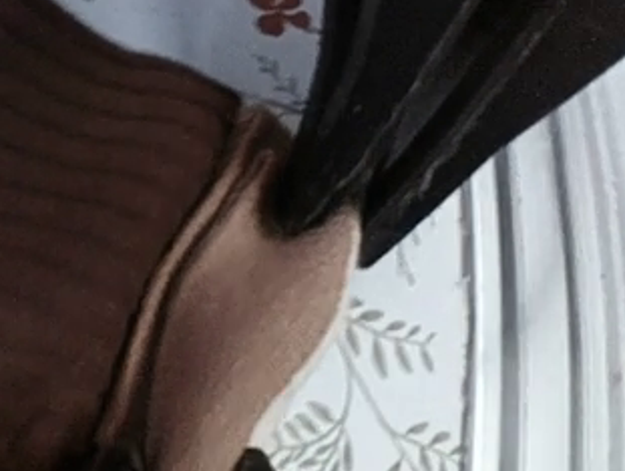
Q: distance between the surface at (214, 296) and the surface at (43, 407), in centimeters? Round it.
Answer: 3 cm
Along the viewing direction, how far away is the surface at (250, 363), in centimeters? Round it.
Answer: 10 cm
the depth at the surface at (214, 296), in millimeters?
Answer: 113 mm
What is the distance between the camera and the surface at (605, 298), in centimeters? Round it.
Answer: 20 cm
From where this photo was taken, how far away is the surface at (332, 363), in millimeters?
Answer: 137 mm
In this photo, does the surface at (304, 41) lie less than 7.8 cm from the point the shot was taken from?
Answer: Nope
